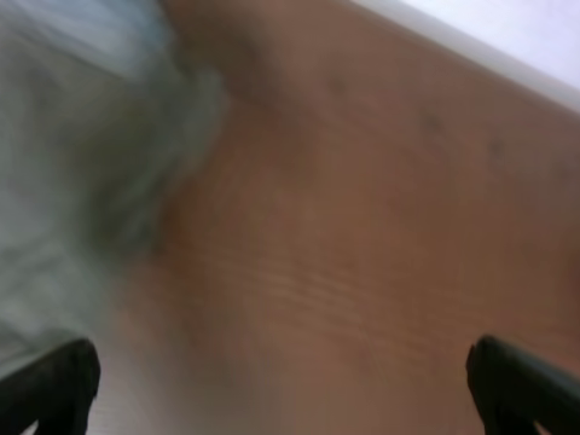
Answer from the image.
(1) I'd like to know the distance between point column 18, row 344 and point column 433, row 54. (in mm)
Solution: Estimated: 462 millimeters.
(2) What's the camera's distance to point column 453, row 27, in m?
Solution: Looks like 0.416 meters.
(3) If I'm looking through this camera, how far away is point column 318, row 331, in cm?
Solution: Approximately 33.6 centimeters.
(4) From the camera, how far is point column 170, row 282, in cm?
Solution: Somewhere near 29.6 centimeters.
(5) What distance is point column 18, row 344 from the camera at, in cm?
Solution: The camera is 25.4 centimeters from point column 18, row 344.
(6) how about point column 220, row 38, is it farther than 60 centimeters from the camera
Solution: No.
